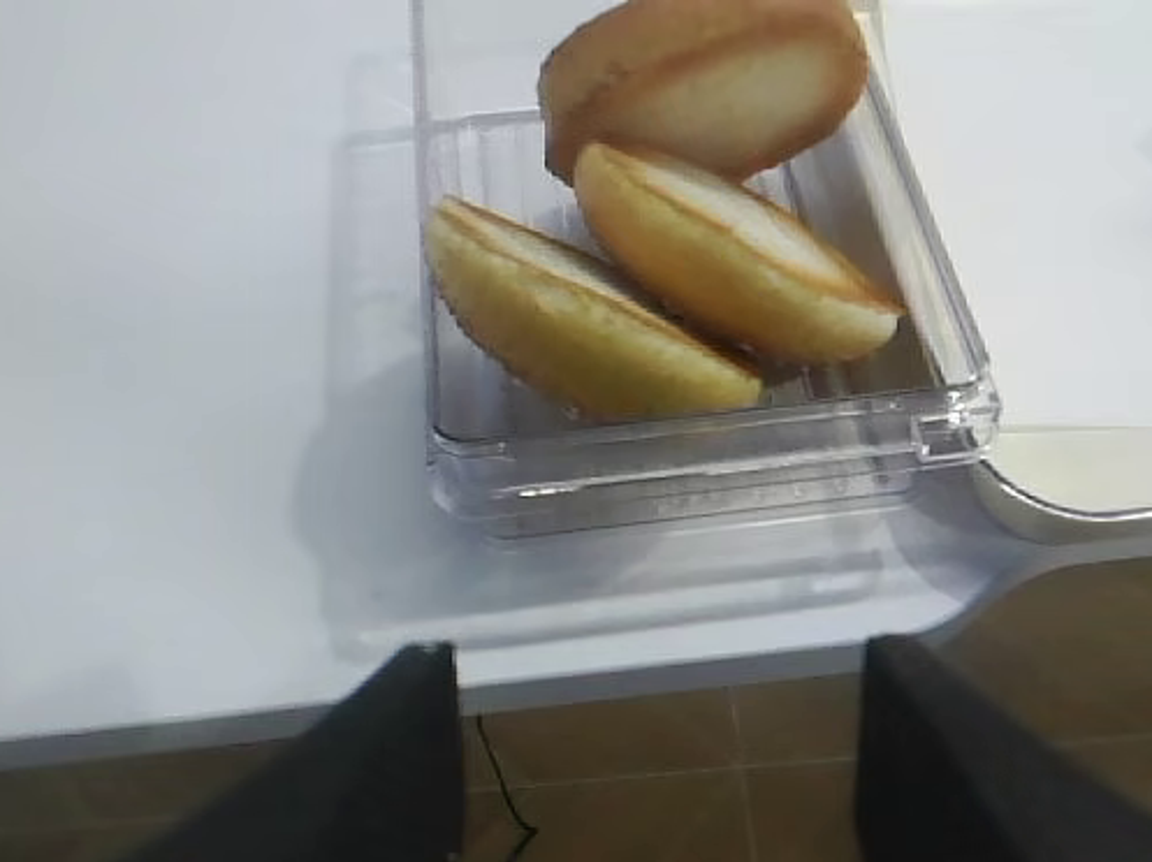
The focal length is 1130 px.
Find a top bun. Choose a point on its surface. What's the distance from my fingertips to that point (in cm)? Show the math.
Where the fingertips would meet: at (659, 765), depth ≈ 12.1 cm
Top bun: at (726, 86), depth ≈ 30.2 cm
Forward = object depth - fingertip depth = 30.2 - 12.1 = 18.1 cm
Right of the fingertips ≈ 1.9 cm
Down from the fingertips ≈ -13.8 cm
Straight-line distance = sqrt(forward^2 + right^2 + down^2) = sqrt(18.1^2 + 1.9^2 + (-13.8)^2) = 22.8 cm
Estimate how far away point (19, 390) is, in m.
0.34
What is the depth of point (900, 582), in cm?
29.6
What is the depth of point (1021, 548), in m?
0.30
